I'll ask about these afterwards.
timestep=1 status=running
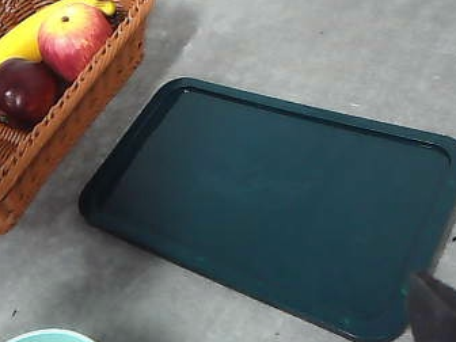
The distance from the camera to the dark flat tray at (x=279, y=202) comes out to 45.2cm.
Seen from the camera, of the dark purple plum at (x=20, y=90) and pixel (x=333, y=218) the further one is the dark purple plum at (x=20, y=90).
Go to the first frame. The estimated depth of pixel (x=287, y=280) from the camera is 41.4cm.
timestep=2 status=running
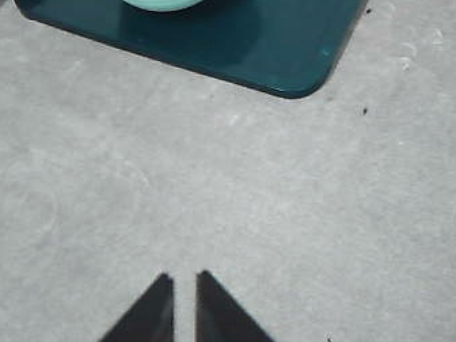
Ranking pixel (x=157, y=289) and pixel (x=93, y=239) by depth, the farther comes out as pixel (x=93, y=239).
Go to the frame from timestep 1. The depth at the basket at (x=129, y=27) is 52.7cm.
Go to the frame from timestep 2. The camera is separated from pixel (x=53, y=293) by 37.1cm.
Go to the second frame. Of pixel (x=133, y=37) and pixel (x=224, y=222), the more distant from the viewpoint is pixel (x=133, y=37).
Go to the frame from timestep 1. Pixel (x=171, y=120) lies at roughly 53.2cm from the camera.
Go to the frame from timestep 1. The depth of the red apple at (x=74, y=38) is 52.3cm.
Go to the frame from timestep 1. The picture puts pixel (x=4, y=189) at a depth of 44.8cm.
